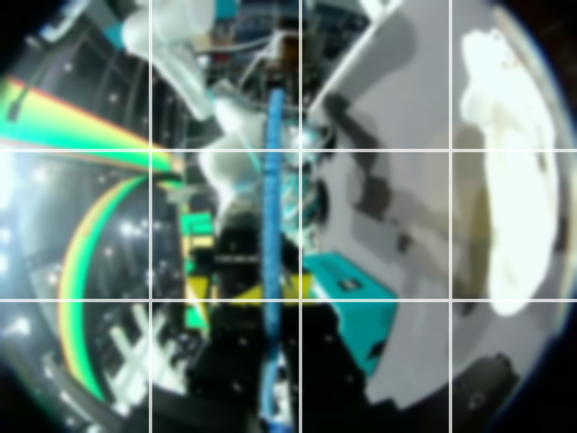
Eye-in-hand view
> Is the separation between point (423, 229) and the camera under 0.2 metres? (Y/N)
N
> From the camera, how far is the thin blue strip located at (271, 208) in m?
0.07 metres
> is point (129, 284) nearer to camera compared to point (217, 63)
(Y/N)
N
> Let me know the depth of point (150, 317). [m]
4.41 metres
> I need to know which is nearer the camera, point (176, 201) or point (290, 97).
point (290, 97)
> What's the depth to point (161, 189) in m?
5.53 metres
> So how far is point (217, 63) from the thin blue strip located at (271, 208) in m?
2.91 metres
